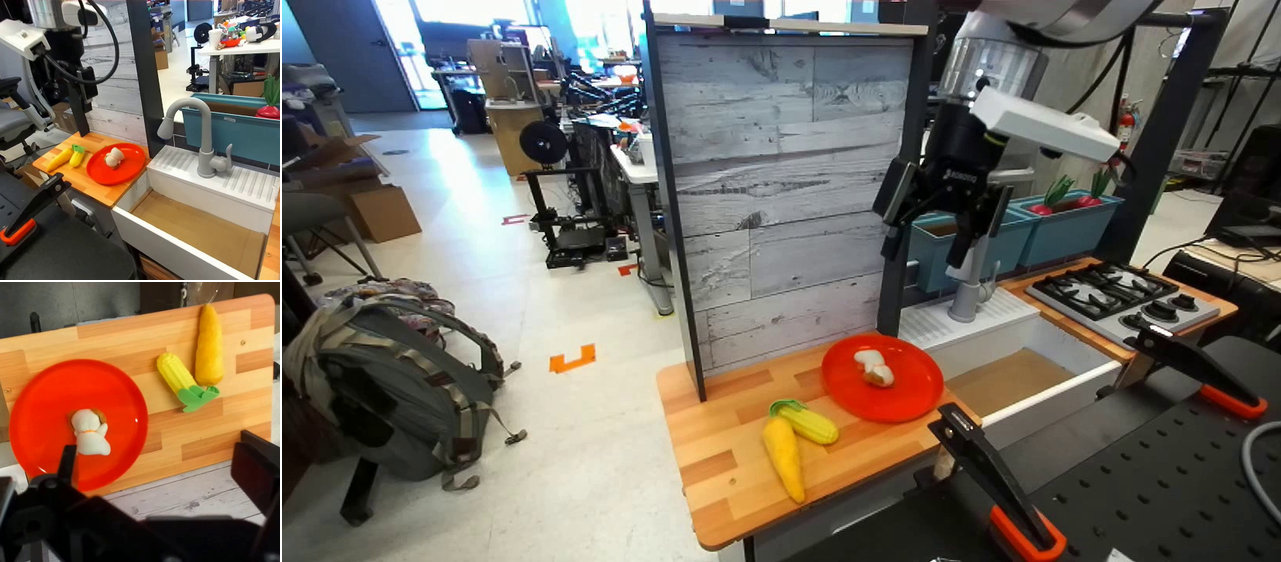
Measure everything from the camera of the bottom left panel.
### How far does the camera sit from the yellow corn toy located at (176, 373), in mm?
377 millimeters.

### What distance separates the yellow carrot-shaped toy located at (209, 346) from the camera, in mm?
385 millimeters.

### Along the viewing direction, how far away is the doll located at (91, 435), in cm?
35.0 centimeters.

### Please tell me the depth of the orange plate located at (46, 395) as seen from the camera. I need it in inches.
14.2 inches.

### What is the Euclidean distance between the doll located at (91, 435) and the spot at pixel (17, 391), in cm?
11.2 centimeters.

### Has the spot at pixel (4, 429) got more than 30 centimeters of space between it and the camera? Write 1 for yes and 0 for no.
1

